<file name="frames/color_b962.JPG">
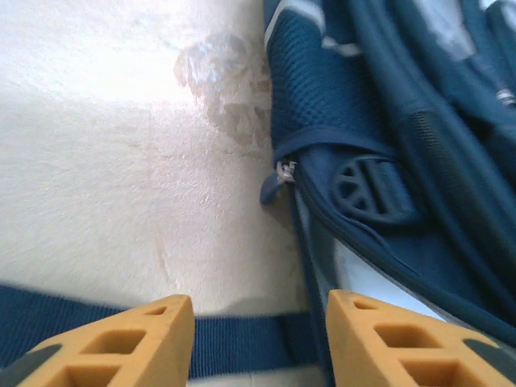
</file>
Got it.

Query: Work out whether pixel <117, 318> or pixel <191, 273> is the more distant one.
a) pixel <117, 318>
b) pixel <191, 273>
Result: b) pixel <191, 273>
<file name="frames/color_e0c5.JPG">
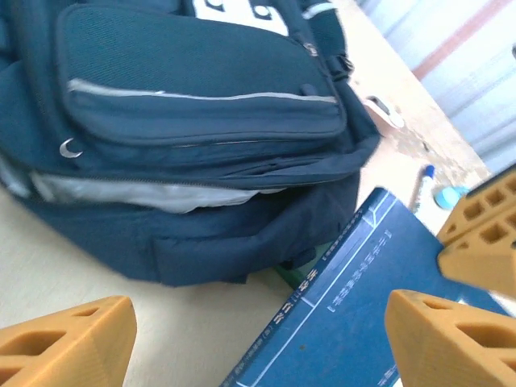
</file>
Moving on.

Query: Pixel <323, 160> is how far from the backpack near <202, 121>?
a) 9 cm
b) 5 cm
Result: a) 9 cm
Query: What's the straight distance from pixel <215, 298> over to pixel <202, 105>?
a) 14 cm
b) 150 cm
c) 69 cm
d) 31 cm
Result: a) 14 cm
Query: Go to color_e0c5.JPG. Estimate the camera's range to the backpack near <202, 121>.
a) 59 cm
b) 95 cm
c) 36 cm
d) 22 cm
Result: d) 22 cm
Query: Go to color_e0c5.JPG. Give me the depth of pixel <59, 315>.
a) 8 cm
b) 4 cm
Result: a) 8 cm
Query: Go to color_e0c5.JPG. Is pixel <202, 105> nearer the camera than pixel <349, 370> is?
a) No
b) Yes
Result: a) No
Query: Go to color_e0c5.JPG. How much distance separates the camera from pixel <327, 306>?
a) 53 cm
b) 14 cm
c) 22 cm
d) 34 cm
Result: b) 14 cm
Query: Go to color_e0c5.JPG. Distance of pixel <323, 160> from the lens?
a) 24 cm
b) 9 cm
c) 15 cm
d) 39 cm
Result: a) 24 cm
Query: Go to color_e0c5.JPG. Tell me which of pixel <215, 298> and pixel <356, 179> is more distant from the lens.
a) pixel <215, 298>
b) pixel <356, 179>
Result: b) pixel <356, 179>
